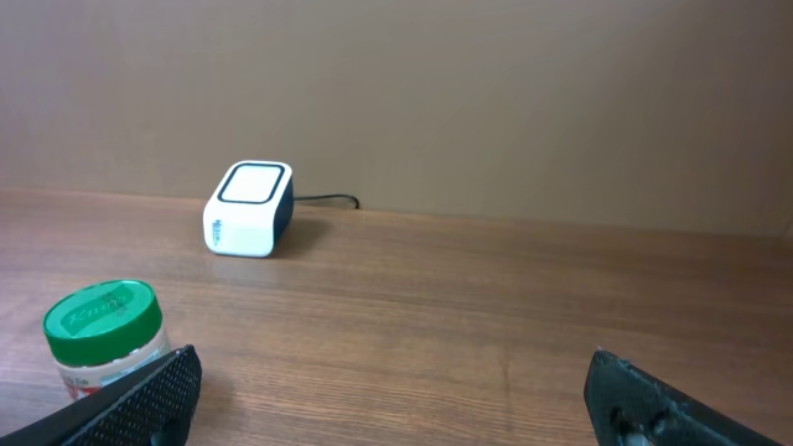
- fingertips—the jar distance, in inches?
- Estimated at 9.5in.
